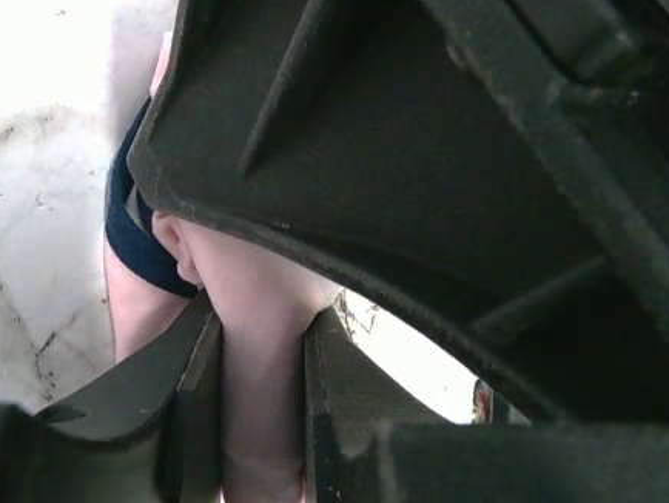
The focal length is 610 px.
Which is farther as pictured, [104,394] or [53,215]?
[53,215]

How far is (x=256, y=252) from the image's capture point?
113 mm

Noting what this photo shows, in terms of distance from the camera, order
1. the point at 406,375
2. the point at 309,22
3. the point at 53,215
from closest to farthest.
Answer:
the point at 309,22, the point at 53,215, the point at 406,375

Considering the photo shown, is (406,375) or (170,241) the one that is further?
(406,375)

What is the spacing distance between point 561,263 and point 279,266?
6.0 cm

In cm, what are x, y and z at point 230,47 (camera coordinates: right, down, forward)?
(-1.6, -3.1, 9.0)

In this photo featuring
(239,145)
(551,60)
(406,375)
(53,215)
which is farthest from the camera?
(406,375)

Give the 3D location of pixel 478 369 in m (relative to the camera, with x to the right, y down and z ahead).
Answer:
(0.014, 0.012, 0.063)

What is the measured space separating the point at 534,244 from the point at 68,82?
0.324ft

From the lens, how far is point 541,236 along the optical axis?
65 millimetres

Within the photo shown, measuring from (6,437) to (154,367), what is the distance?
0.059 metres

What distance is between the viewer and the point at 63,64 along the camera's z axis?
11.8 cm

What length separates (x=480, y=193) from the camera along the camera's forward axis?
0.068 metres

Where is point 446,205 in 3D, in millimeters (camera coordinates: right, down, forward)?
(13, -5, 71)

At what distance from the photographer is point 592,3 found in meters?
0.044

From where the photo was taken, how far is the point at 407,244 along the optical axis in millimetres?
76

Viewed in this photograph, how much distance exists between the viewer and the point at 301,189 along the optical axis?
0.282 ft

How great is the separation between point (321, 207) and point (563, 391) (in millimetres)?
39

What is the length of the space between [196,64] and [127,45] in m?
0.040

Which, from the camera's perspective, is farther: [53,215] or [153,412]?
[53,215]

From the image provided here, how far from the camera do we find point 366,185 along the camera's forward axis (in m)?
0.078

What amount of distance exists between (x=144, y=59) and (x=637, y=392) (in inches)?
4.47

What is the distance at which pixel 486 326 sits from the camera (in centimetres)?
6.4
